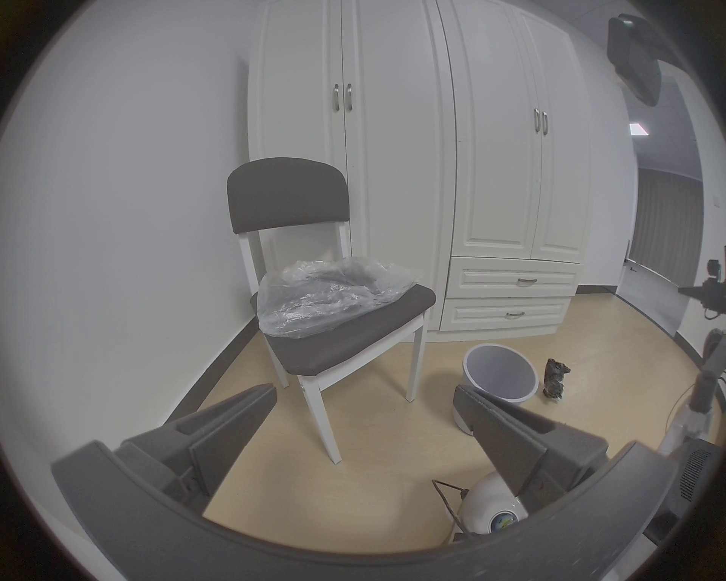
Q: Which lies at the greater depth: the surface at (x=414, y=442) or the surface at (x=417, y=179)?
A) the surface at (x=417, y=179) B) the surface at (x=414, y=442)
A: A)
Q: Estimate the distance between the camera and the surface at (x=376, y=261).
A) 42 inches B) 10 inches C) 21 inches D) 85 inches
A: C)
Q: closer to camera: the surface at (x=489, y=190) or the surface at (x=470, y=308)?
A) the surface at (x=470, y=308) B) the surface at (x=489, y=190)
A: B)
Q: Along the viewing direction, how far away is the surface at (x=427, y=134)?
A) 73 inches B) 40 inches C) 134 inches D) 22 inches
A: D)
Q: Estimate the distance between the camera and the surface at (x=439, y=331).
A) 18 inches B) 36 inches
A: B)
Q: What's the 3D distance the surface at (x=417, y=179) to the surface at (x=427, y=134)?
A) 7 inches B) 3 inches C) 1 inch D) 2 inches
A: A)
